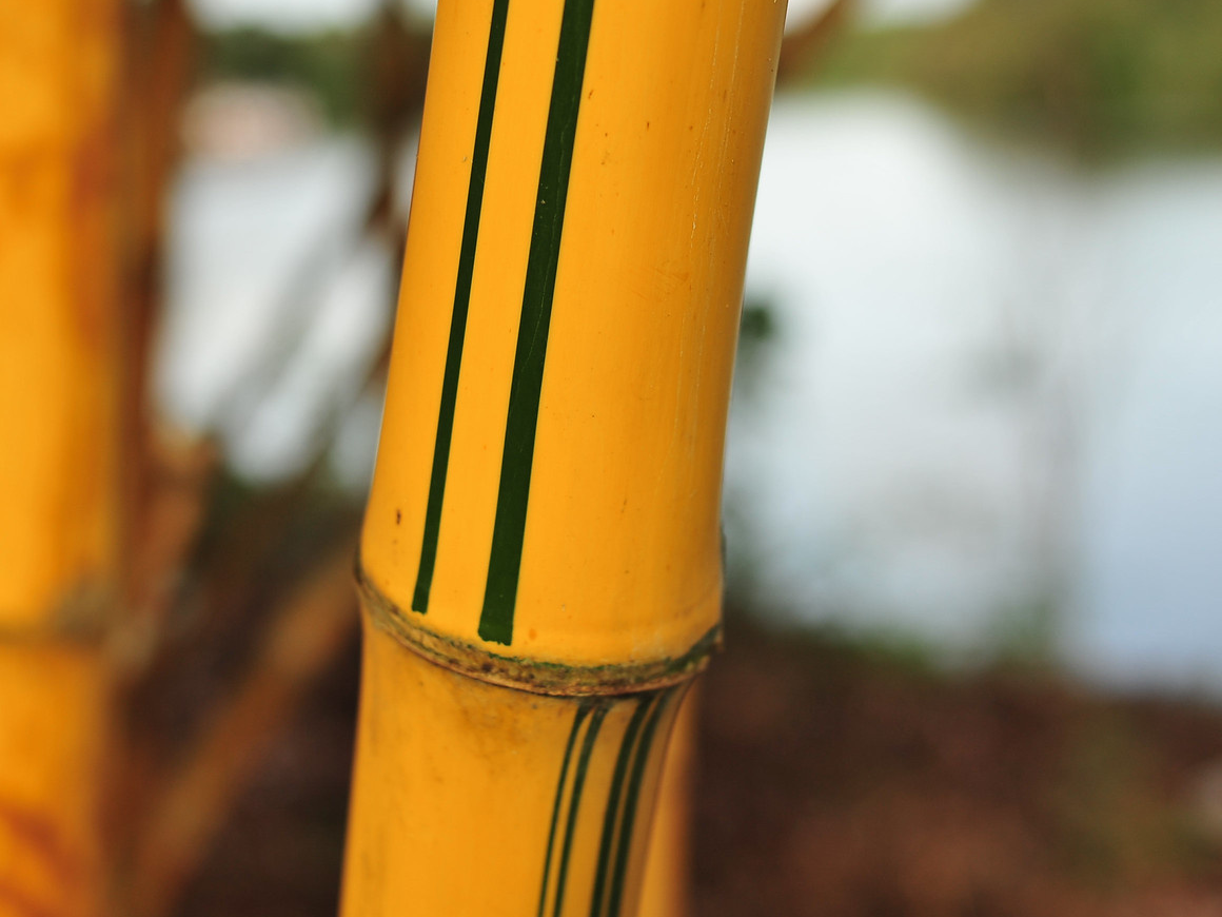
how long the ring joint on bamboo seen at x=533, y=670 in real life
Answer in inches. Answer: 3 in
